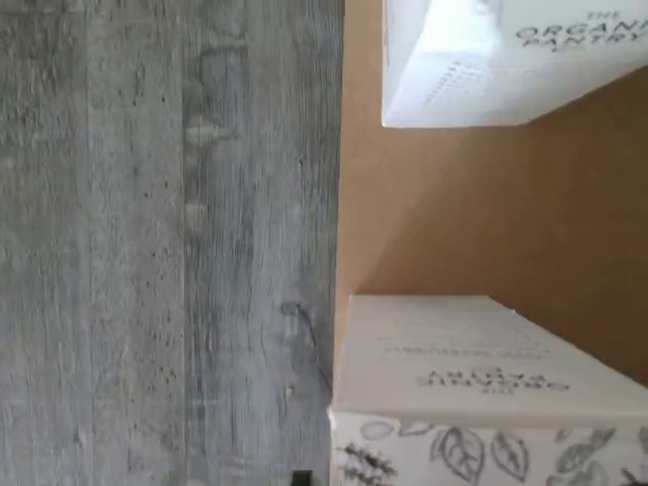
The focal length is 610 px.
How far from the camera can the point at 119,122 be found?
0.356 meters

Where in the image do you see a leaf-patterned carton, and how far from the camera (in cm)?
[477,379], 13.0 cm

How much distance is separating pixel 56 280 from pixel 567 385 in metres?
0.319

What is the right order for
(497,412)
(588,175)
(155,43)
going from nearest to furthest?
1. (497,412)
2. (588,175)
3. (155,43)

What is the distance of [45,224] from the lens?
36.1cm

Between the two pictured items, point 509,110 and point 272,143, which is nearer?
point 509,110

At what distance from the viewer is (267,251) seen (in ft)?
1.187

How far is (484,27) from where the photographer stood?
12.2cm

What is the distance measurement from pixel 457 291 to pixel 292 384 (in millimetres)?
129

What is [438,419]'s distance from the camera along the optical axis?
0.107m

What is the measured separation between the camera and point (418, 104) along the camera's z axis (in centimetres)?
22.1

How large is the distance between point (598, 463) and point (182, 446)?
31.1 centimetres

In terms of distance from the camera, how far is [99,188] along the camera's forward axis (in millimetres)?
359

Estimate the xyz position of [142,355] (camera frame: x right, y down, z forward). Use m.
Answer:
(-0.114, 0.061, 0.366)

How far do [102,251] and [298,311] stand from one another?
12.0 centimetres

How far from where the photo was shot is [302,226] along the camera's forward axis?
36.1cm

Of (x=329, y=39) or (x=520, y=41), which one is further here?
(x=329, y=39)

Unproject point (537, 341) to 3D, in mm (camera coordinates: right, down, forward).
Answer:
(57, 24, 171)
